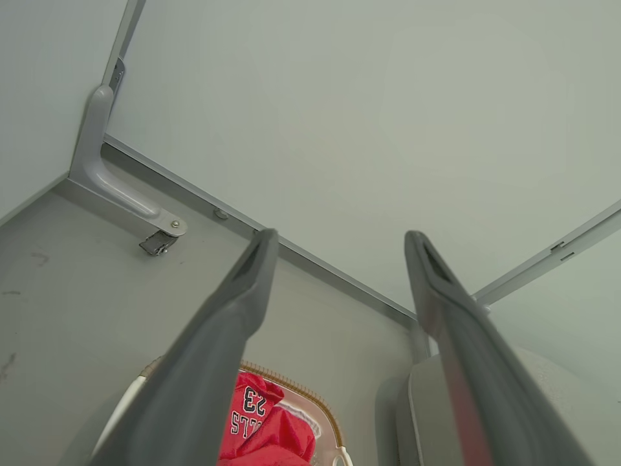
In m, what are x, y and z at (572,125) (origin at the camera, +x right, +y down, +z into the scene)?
(0.488, -0.199, 0.532)

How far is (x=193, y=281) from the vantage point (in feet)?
2.145

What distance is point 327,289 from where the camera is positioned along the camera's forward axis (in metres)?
0.877

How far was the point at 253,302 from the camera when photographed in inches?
3.24

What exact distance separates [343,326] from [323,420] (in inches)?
14.12

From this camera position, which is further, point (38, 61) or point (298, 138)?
point (298, 138)

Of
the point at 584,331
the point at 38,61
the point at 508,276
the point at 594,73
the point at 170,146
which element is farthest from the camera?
the point at 584,331

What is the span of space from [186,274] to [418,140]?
0.531m

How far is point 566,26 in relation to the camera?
431 millimetres

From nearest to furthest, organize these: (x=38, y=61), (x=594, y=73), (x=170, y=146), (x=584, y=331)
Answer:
(x=38, y=61), (x=594, y=73), (x=170, y=146), (x=584, y=331)

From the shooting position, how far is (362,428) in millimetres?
662

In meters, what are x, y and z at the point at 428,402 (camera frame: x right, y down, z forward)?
(0.230, 0.329, 0.598)

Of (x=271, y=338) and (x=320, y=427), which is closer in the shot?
(x=320, y=427)

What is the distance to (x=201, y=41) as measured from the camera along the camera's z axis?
1.686 ft

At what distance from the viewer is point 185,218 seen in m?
0.740

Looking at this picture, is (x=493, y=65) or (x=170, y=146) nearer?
(x=493, y=65)

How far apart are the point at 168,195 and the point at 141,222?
0.367 ft

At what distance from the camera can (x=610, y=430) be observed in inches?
20.15

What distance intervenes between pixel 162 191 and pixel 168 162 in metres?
0.108

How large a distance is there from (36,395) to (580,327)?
1.278 meters

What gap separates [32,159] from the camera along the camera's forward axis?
1.380 feet

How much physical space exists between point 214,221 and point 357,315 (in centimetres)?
45.9

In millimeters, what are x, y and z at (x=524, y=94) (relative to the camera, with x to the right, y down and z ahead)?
(376, -243, 509)
